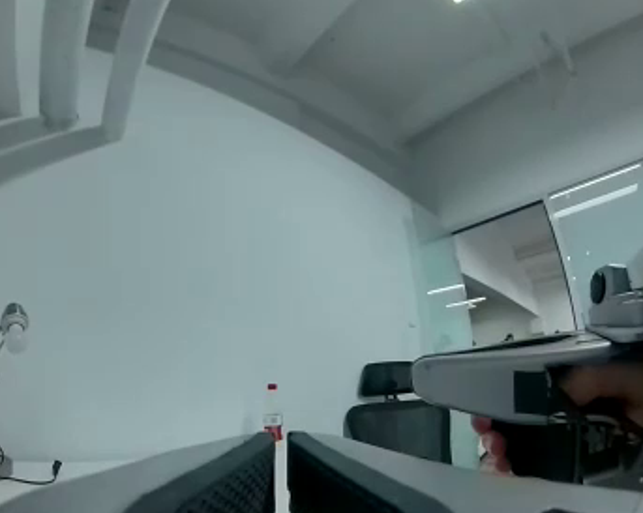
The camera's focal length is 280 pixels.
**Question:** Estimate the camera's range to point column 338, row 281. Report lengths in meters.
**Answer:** Around 1.443 meters

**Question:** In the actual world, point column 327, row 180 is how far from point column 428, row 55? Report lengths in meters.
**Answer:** Around 1.694 meters

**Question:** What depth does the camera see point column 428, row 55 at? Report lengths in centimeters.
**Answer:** Around 222.3 centimeters

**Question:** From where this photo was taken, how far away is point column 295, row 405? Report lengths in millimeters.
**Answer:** Around 1036 millimeters

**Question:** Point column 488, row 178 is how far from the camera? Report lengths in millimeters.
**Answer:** Around 2527 millimeters

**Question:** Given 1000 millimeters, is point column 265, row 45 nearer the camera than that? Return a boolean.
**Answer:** False

